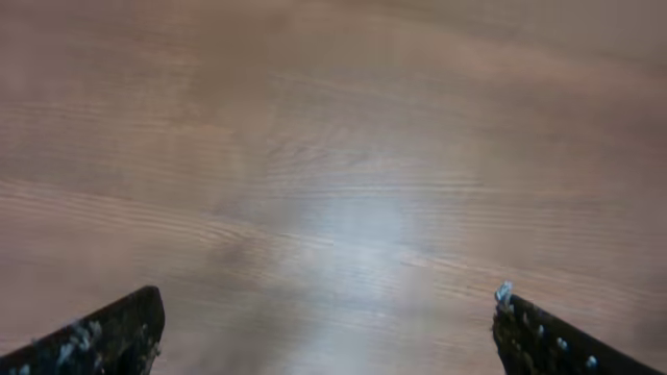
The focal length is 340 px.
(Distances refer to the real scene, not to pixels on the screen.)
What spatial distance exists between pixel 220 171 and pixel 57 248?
211mm

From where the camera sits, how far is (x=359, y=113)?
0.496 metres

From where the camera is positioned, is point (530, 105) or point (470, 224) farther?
point (530, 105)

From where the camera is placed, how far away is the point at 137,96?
1.514 ft

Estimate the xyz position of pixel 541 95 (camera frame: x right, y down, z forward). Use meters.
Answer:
(0.334, -0.150, 0.542)

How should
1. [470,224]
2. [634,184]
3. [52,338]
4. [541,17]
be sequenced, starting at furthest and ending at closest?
[541,17], [634,184], [470,224], [52,338]

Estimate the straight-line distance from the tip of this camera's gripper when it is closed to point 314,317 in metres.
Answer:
0.352

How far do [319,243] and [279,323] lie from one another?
110 mm

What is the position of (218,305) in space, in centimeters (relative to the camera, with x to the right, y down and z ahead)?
(-14.2, 14.4, 41.2)

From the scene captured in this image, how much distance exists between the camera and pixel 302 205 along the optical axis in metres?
0.453

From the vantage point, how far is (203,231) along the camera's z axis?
430 mm

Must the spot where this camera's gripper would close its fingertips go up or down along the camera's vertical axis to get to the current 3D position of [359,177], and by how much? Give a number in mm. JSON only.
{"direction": "up", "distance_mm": 48}

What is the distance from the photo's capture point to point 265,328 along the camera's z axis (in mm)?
413

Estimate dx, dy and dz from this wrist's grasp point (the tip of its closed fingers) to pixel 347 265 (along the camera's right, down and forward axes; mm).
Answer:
(18, 67, 347)

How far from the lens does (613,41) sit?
0.584 metres

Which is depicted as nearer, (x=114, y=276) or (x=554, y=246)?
(x=114, y=276)

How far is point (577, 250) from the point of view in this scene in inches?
19.14

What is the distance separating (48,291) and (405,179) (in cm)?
46.5

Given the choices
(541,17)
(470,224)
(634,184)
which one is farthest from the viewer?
(541,17)

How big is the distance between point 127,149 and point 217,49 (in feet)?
0.620

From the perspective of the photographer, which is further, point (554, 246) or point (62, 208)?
point (554, 246)

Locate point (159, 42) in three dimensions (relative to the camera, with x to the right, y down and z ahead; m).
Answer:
(-0.252, -0.211, 0.485)

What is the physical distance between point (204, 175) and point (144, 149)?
87 millimetres

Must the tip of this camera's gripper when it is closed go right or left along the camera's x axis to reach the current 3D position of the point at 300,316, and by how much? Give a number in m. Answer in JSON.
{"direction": "left", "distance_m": 0.041}

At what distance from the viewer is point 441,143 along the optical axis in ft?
1.642

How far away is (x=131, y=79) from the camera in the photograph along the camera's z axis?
466mm

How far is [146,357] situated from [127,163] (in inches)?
16.64
